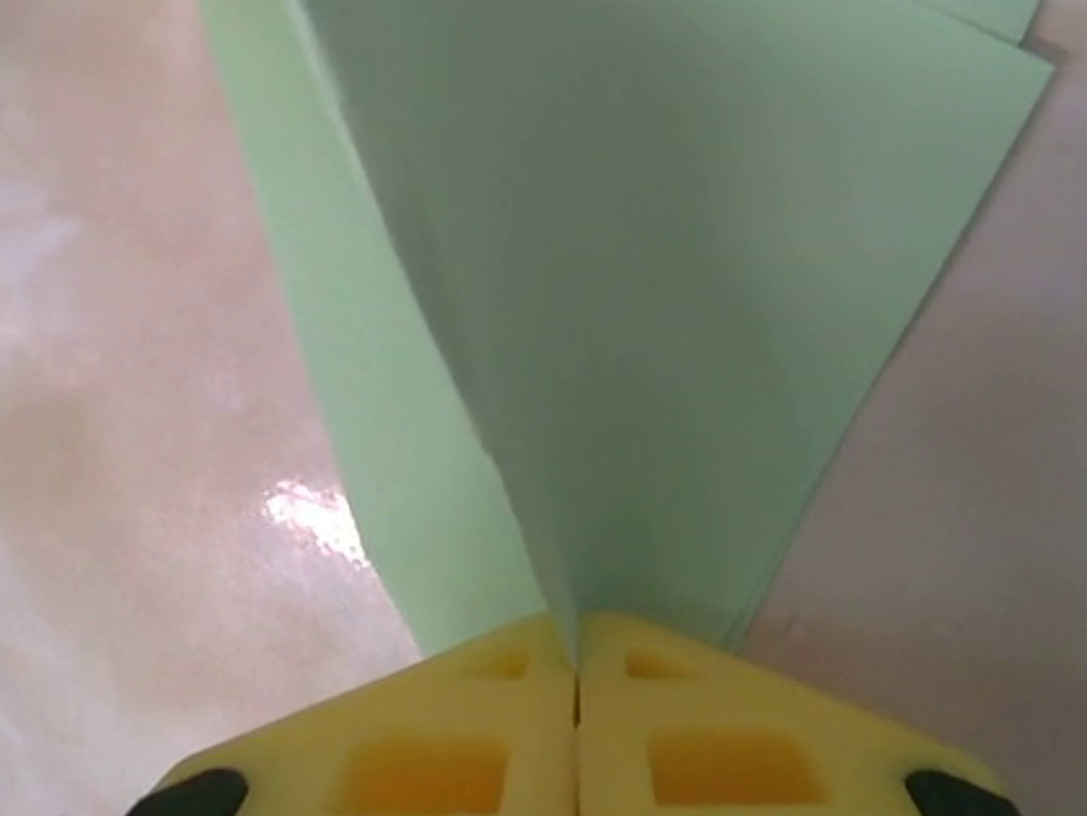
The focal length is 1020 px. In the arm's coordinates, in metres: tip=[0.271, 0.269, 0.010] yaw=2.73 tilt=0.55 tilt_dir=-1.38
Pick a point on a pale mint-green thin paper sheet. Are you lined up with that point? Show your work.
Pale mint-green thin paper sheet: at (676, 161)
Where the gripper would land: (589, 657)
Gap right in the image ≈ 0.010 m
Gap up in the image ≈ 0.045 m
Image right, in the arm's axes = (cos(yaw), sin(yaw)) = (cos(2.73), sin(2.73)) = (-0.916, 0.400)
Image up, in the arm's axes = (-sin(yaw), cos(yaw)) = (-0.400, -0.916)
Move = gap right · image right + gap up · image up = 0.010 · (-0.916, 0.400) + 0.045 · (-0.400, -0.916) = (-0.027, -0.037) m
New position = tip + move = (0.271, 0.269) + (-0.027, -0.037) = (0.244, 0.232) m
Distance to move = √((-0.027)² + (-0.037)²) = 0.046 m
Lined up (within 0.02 m)? 0.046 ≥ 0.02, so no
